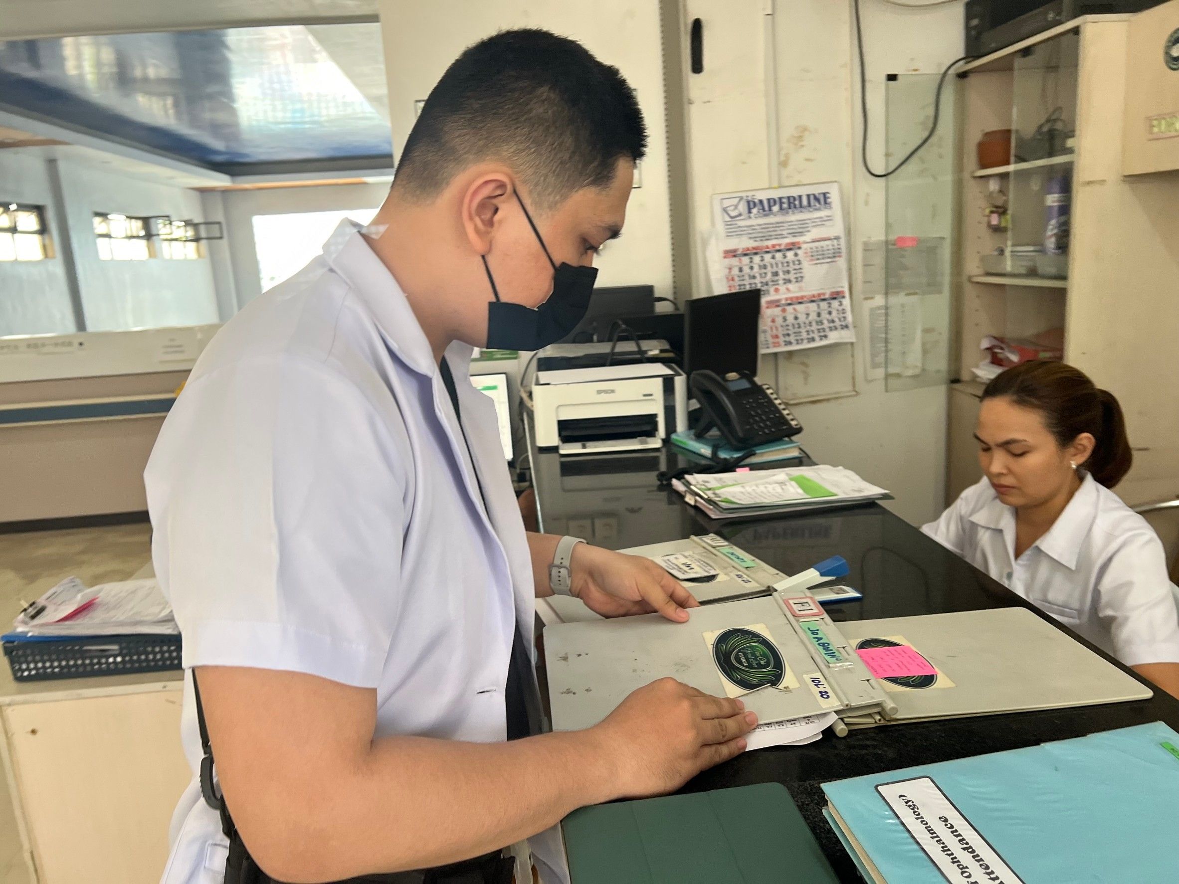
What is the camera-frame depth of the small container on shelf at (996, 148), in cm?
276.8
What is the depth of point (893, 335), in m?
2.986
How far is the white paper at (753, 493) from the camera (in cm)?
166.4
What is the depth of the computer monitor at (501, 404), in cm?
264.5
